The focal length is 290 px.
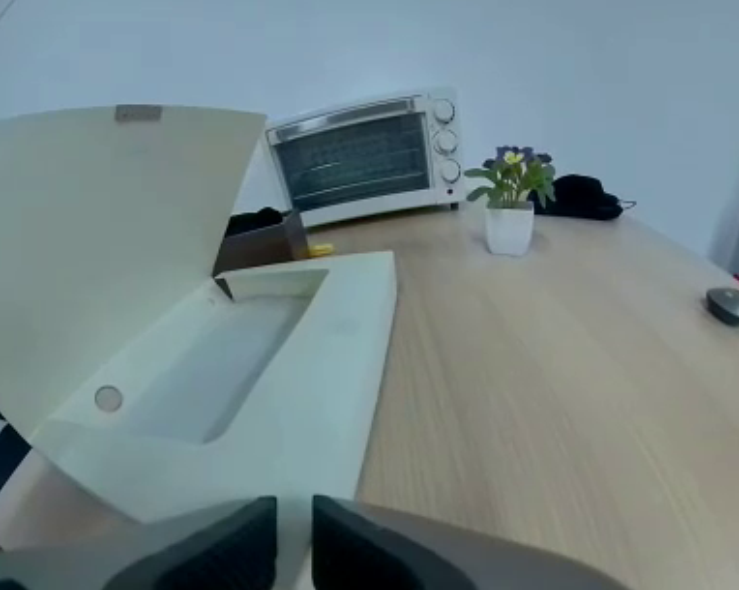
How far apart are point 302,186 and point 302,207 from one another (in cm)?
5.0

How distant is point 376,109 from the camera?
582mm

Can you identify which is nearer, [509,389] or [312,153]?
[509,389]

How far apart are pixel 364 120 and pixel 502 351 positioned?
54.5cm

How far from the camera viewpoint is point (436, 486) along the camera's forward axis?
149mm

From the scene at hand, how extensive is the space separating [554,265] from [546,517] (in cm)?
34.4

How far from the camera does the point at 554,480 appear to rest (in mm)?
143

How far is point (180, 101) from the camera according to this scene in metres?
0.750

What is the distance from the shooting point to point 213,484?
96mm

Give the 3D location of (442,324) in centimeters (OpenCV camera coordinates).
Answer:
(7.3, 2.8, 29.9)

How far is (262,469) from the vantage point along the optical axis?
0.105 m

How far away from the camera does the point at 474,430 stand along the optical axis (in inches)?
7.17

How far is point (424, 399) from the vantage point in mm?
212

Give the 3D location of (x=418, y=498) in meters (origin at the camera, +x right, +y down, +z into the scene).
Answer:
(0.034, 0.112, 0.143)

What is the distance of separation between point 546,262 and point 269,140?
57.0 cm

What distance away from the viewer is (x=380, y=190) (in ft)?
2.251

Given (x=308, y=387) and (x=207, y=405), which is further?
(x=207, y=405)

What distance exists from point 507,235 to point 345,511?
1.406ft

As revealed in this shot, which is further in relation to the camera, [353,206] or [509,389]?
[353,206]

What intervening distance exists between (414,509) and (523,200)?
1.349ft

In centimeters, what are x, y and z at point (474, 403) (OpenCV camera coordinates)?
(7.9, 7.5, 20.3)
